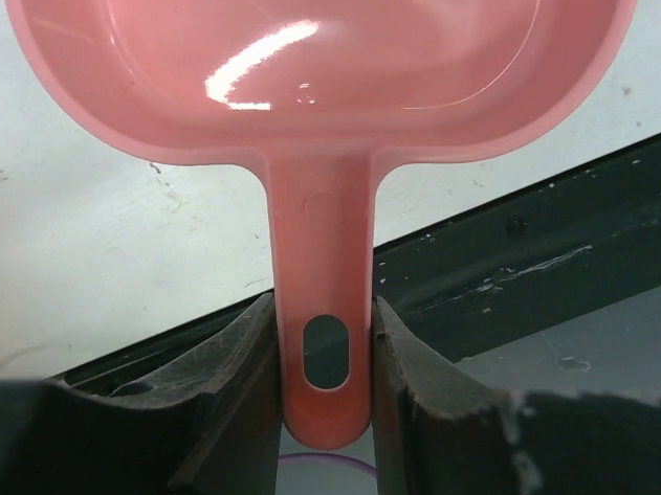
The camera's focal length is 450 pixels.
**Question:** From the camera, how far is pixel x=139, y=363?
**Answer:** 339 millimeters.

**Question:** What is the true 3D distance from the dustpan located at x=318, y=100 to pixel x=18, y=307?
**Answer:** 279 millimeters.

**Question:** How far away from the viewer does the dustpan located at x=318, y=100 sit?
**Answer:** 126 millimeters.

**Question:** How far does the camera sit from pixel x=642, y=464?
**Answer:** 30 millimeters.

**Question:** From the camera, how far is pixel x=269, y=72?
**Answer:** 125 millimeters.

